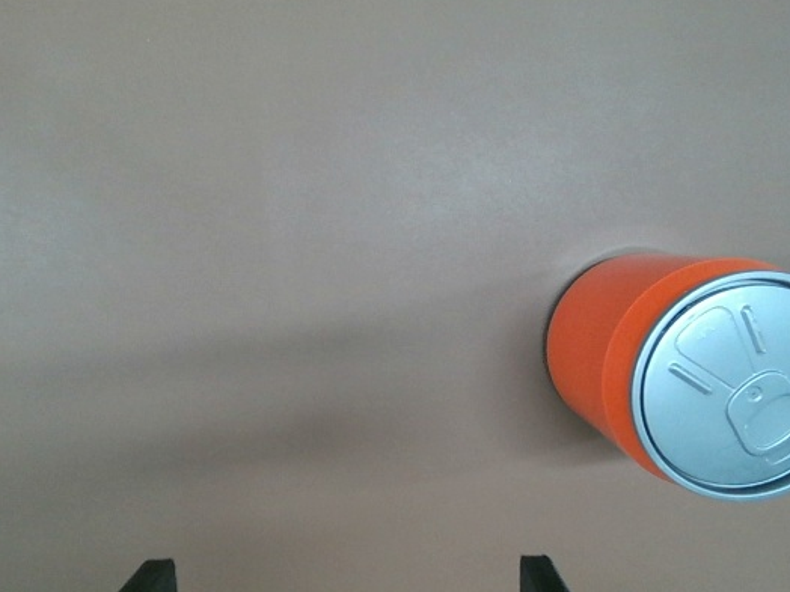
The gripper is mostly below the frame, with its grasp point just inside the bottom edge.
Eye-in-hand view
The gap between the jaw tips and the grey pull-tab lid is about 35.5 cm.
